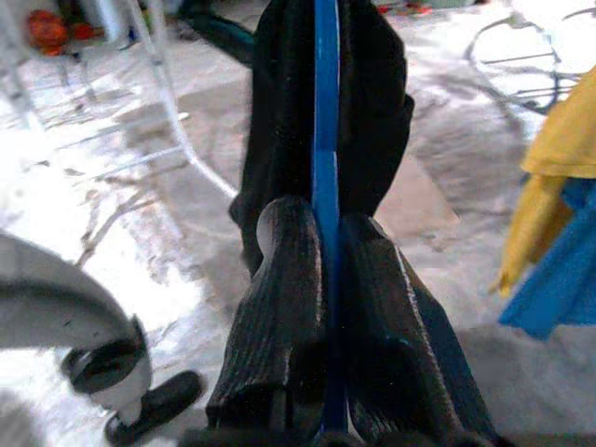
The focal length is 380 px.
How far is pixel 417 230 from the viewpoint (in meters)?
1.020

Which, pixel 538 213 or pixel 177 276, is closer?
pixel 538 213

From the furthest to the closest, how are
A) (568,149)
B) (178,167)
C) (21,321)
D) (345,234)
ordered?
(178,167) > (568,149) > (21,321) > (345,234)

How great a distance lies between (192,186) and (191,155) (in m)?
0.107

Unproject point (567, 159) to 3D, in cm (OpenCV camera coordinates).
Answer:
(35.3, -7.7, 49.1)

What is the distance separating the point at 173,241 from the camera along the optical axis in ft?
3.334

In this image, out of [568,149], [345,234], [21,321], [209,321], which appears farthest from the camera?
[209,321]

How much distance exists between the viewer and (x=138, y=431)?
0.665 metres

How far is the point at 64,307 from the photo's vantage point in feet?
1.143

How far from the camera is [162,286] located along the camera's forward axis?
0.918 meters

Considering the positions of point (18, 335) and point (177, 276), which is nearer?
point (18, 335)

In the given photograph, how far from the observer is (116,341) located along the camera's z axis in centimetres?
43.2

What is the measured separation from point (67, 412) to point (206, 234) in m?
0.489

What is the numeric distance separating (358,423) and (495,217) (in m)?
1.131

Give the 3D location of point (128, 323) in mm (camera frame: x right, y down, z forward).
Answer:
(-207, 129, 462)

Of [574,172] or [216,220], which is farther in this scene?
[216,220]

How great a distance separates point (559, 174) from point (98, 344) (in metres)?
0.613

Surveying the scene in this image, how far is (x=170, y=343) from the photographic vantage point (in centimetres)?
81.7

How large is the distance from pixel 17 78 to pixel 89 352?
35.20 inches

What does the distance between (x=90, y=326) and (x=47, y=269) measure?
84 mm

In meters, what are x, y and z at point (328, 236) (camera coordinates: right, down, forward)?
(0.007, 0.004, 0.083)

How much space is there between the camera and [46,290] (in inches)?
12.80

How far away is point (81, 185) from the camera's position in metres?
1.185
